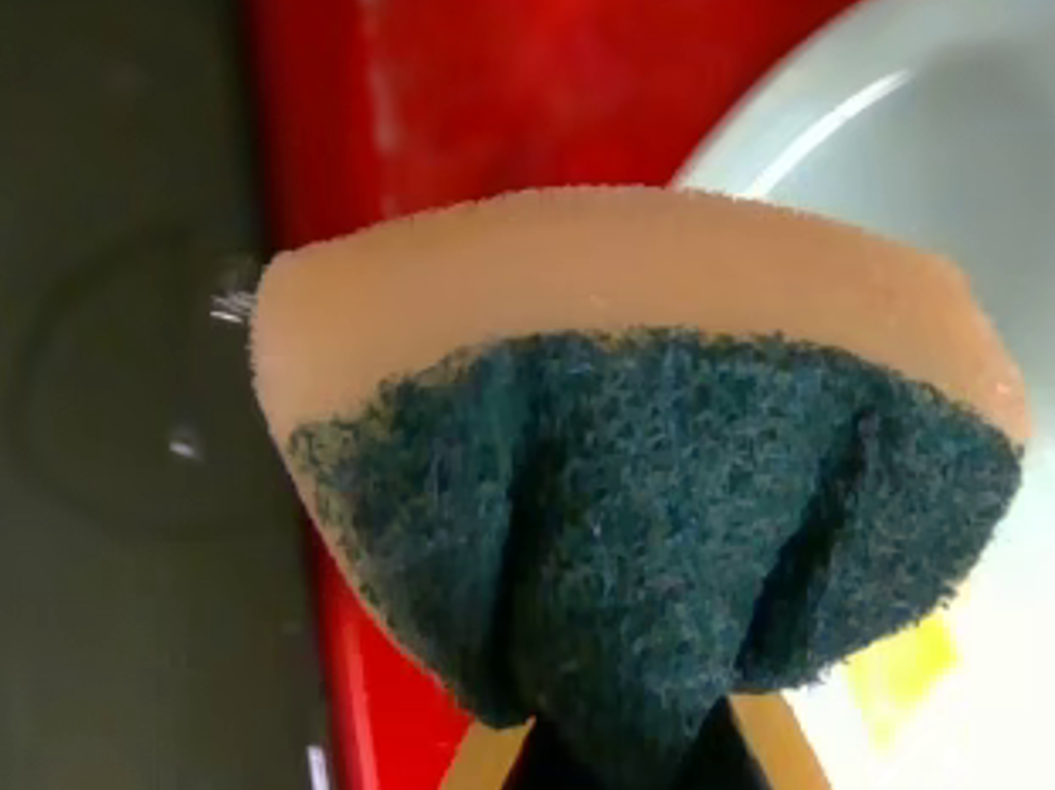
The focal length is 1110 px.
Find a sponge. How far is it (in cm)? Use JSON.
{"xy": [649, 411], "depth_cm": 7.2}
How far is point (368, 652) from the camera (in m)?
0.168
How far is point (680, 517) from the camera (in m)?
0.075
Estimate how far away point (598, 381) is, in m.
0.071
